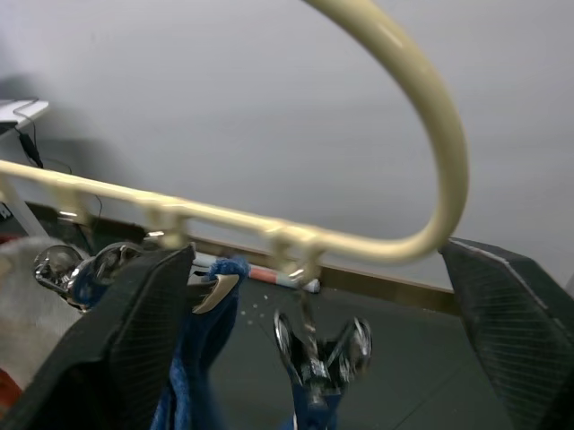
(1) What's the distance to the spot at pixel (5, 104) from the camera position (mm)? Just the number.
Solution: 947
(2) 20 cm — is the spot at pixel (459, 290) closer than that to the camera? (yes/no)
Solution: yes
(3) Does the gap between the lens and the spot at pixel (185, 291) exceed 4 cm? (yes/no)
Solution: yes
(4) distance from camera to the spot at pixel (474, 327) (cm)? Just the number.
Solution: 9
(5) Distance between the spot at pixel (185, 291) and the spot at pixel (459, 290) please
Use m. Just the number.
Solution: 0.08
